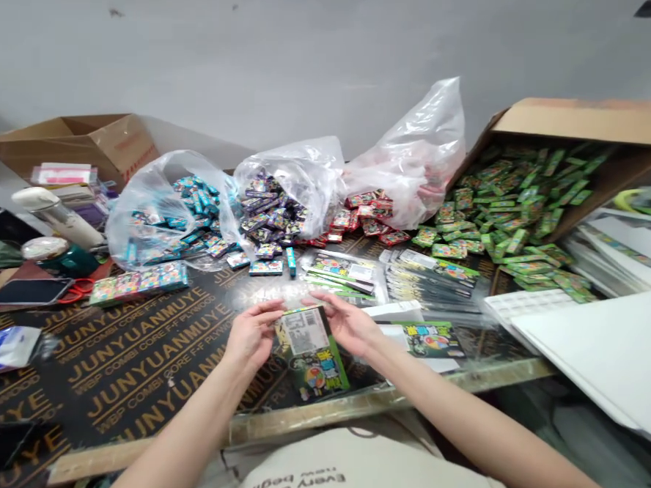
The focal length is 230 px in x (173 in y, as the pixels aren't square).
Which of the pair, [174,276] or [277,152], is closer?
[174,276]

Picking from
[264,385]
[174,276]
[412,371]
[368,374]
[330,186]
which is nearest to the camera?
[412,371]

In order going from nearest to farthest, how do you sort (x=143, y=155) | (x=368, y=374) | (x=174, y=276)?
(x=368, y=374) < (x=174, y=276) < (x=143, y=155)

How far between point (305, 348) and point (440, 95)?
0.86 m

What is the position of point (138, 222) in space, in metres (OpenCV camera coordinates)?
(-0.522, -0.078, 0.571)

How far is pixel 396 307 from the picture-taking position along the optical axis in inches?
19.95

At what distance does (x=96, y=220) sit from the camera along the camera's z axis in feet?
1.88

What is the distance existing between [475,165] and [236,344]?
33.61 inches

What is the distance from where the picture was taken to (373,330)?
0.35 metres

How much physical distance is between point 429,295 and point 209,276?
53.4 centimetres

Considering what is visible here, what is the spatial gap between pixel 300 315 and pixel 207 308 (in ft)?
0.85

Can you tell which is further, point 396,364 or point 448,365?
point 448,365

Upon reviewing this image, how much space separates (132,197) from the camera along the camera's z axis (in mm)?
454

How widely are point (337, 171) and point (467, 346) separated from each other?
1.954 ft

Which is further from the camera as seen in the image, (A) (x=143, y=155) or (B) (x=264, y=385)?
(A) (x=143, y=155)

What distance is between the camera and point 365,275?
0.60 meters

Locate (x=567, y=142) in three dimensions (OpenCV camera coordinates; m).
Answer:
(0.601, -0.342, 0.656)

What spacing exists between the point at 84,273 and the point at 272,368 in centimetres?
54.5

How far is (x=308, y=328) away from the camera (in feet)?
1.23

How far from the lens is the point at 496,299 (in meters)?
0.59

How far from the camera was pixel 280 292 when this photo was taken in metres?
0.54

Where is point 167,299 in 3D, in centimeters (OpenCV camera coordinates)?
(-37.0, 17.0, 49.8)

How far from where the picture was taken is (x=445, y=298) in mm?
572
